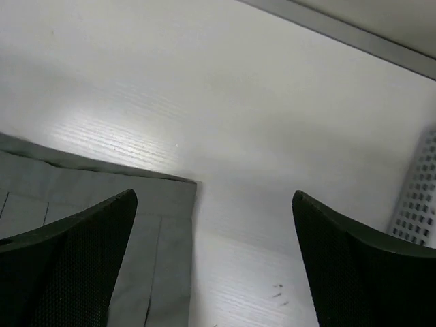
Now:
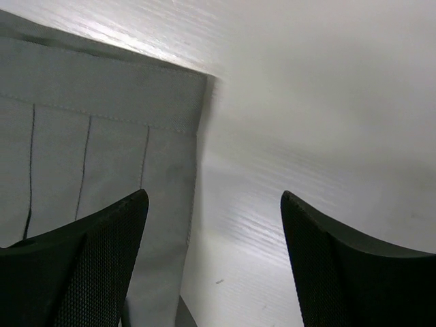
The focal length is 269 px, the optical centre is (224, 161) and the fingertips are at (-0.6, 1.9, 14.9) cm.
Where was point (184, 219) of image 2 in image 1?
[186, 276]
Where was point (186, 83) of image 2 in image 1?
[184, 187]
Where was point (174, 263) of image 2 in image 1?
[181, 310]
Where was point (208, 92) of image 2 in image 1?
[198, 192]
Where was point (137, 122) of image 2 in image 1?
[154, 214]
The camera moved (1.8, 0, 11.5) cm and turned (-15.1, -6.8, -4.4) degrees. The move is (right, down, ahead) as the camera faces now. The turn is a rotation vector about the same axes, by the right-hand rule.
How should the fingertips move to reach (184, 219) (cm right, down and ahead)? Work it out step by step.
In image 1: (186, 276)
Lens distortion: small
Without the rotation = (186, 276) rotated by (15.1, 6.8, 4.4) degrees = (214, 197)
Shift in x = 214 − 184 = 30 px
Pixels from centre = 214 − 224 = -10 px
Depth = (focal length × move right − pixels from centre × move ahead) ÷ shift = (269 × 1.8 − (-10) × 11.5) ÷ 30 = (484.2 − (-115)) ÷ 30 = 599.2 ÷ 30 = 20.0 cm
Right of the camera = (x − centre x) × depth ÷ focal length = (184 − 224) × 20.0 ÷ 269 = -3.0 cm
Down from the camera = (y − centre y) × depth ÷ focal length = (219 − 161) × 20.0 ÷ 269 = 4.3 cm
From the fingertips = (right, down, depth) − fingertips = (-3.0, 4.3, 20.0) − (-0.6, 1.9, 14.9) = (-2.4, 2.4, 5.1) cm
If I closed now, would that point be between the fingertips? no
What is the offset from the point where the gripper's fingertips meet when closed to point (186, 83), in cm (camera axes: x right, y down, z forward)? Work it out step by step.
In image 1: (184, 187)
Lens distortion: small
Without the rotation = (184, 187) rotated by (15.1, 6.8, 4.4) degrees = (217, 114)
Shift in x = 217 − 186 = 31 px
Pixels from centre = 217 − 224 = -7 px
Depth = (focal length × move right − pixels from centre × move ahead) ÷ shift = (269 × 1.8 − (-7) × 11.5) ÷ 31 = (484.2 − (-80.5)) ÷ 31 = 564.7 ÷ 31 = 18.2 cm
Right of the camera = (x − centre x) × depth ÷ focal length = (186 − 224) × 18.2 ÷ 269 = -2.6 cm
Down from the camera = (y − centre y) × depth ÷ focal length = (83 − 161) × 18.2 ÷ 269 = -5.3 cm
From the fingertips = (right, down, depth) − fingertips = (-2.6, -5.3, 18.2) − (-0.6, 1.9, 14.9) = (-2.0, -7.2, 3.3) cm
If I closed now, would that point be between the fingertips? no
